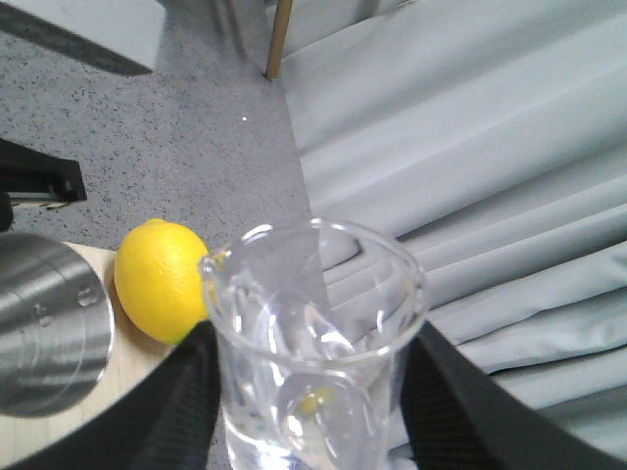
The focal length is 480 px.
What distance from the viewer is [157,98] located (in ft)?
1.614

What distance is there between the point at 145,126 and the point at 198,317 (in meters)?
0.223

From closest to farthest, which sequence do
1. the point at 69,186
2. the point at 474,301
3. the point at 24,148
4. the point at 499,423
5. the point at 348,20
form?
the point at 499,423, the point at 24,148, the point at 69,186, the point at 474,301, the point at 348,20

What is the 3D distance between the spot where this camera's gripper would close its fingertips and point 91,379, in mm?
64

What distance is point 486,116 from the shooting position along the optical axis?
2.118 ft

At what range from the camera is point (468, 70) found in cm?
67.7

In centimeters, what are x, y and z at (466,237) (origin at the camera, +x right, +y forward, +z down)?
(18.3, 58.8, 1.6)

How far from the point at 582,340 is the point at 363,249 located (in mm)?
449

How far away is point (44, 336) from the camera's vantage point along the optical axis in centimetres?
13.3

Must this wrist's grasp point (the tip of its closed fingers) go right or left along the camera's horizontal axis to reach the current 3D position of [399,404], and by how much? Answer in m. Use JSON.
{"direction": "right", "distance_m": 0.021}

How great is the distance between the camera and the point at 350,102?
729mm

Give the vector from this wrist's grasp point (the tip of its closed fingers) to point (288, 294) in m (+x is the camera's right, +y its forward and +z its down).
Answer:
(-0.008, 0.010, -0.013)

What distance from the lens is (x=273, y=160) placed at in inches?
26.45

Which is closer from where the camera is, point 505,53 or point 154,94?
point 154,94

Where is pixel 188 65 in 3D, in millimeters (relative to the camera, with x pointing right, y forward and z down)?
(-151, 567, -188)

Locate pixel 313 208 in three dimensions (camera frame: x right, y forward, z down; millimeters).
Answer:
(-6, 721, -25)

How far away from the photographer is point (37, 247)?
12.7 cm

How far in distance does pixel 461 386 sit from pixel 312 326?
0.053 metres

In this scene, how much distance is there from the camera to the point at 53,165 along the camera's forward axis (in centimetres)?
19.6

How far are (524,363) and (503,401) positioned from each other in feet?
1.623

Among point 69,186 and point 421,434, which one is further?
point 69,186

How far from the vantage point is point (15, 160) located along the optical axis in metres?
0.181

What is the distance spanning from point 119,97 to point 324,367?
42.1cm

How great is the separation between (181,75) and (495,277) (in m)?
0.431

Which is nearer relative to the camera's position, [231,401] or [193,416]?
[193,416]

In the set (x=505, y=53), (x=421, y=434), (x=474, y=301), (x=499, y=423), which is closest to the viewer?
(x=499, y=423)

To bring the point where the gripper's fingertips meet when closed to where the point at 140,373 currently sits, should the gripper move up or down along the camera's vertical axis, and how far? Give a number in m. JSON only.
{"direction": "down", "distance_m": 0.070}
